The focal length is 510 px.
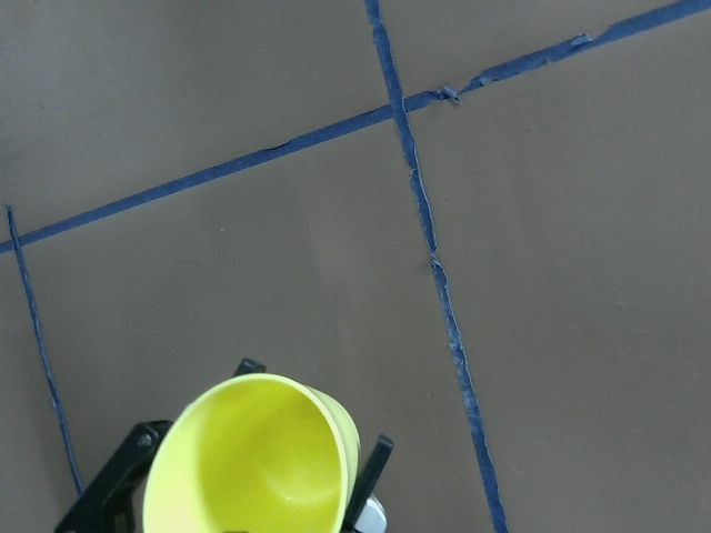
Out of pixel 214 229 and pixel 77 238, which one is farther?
pixel 77 238

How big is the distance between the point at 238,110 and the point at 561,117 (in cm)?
23.8

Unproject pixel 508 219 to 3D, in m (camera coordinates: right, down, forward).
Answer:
(0.101, -0.030, 0.344)

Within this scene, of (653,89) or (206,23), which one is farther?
(206,23)

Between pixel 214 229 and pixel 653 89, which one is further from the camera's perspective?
pixel 214 229

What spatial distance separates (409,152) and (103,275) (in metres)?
0.301

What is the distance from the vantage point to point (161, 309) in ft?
1.471

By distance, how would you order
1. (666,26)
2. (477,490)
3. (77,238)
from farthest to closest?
(77,238), (477,490), (666,26)

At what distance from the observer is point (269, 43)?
38.9cm

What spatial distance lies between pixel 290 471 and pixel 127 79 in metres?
0.359

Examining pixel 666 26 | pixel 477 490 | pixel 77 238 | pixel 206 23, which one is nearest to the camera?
pixel 666 26

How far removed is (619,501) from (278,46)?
1.312 feet

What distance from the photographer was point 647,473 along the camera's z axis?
13.03 inches

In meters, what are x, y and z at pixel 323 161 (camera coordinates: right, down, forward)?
(-0.025, -0.077, 0.384)

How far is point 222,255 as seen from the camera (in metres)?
0.422

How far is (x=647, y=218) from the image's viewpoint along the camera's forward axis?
1.038 ft

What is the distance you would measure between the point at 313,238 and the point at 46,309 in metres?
0.293

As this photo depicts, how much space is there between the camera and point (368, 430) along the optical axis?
0.394 metres

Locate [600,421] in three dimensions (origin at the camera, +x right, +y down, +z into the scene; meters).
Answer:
(0.160, 0.103, 0.338)

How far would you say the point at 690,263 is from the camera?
0.311 m

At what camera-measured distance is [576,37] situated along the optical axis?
12.53 inches

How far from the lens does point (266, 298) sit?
1.354 ft

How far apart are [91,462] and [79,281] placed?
0.579 feet
